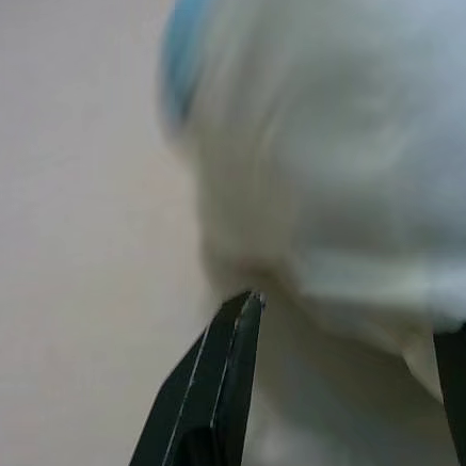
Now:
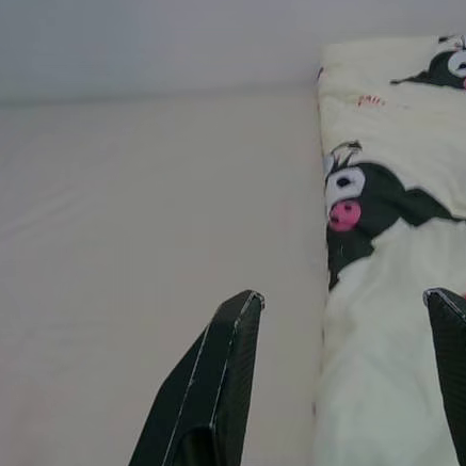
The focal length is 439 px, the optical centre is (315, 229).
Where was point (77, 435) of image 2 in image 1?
out of view
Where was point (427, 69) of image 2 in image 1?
out of view
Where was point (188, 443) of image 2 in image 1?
on the gripper
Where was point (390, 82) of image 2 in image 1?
out of view
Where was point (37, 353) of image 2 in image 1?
out of view
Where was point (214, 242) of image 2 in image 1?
[79, 128]
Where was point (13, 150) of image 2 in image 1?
out of view
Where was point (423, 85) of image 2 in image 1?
out of view
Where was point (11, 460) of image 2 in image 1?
out of view
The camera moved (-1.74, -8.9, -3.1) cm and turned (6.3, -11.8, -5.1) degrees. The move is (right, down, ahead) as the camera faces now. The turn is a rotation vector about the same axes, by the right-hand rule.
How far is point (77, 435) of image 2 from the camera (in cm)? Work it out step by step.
In image 1: out of view, so can't triangulate
Depth ≈ 37.3 cm
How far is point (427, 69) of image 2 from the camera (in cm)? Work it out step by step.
In image 1: out of view, so can't triangulate
Depth ≈ 79.3 cm
